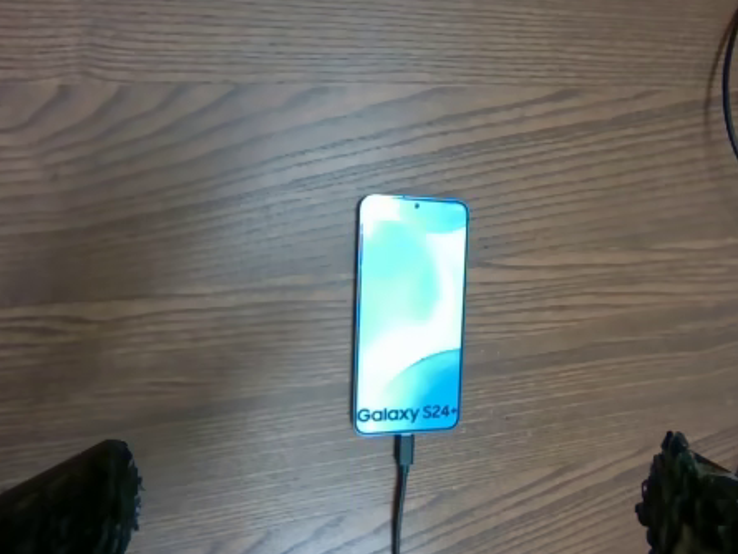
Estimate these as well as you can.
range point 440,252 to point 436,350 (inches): 2.6
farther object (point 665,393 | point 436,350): point 665,393
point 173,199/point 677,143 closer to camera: point 173,199
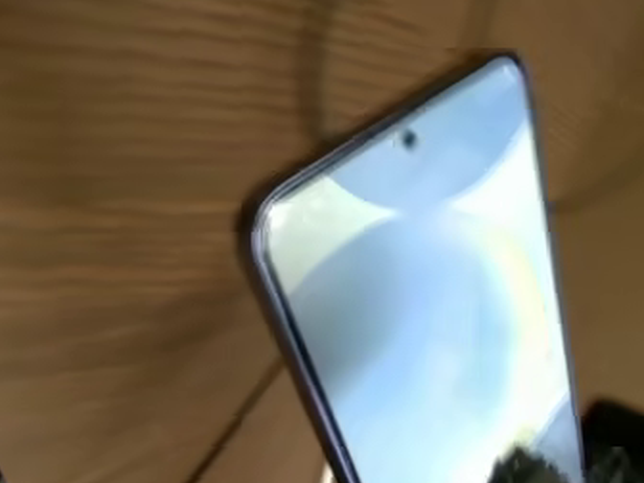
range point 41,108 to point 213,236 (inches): 4.8
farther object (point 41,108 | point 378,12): point 378,12
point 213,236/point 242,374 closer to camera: point 213,236
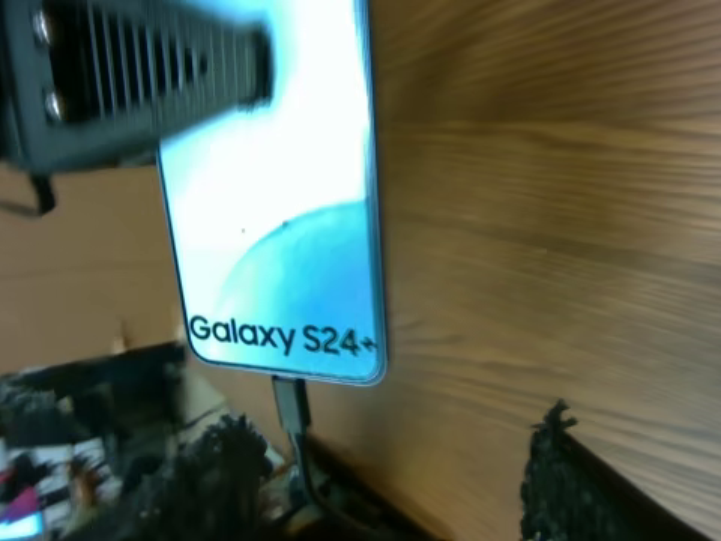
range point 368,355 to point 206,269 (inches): 2.4
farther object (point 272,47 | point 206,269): point 206,269
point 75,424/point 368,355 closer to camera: point 368,355
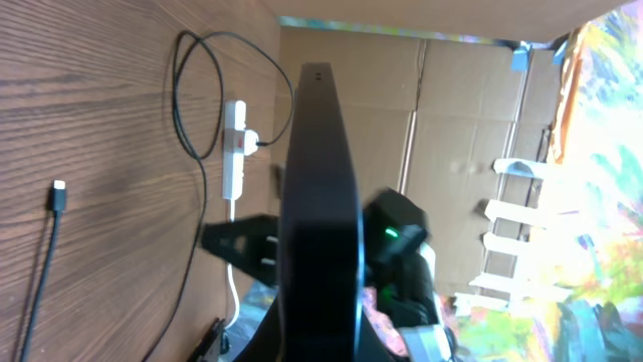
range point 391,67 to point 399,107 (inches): 4.7
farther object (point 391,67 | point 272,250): point 391,67
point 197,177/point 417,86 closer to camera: point 197,177
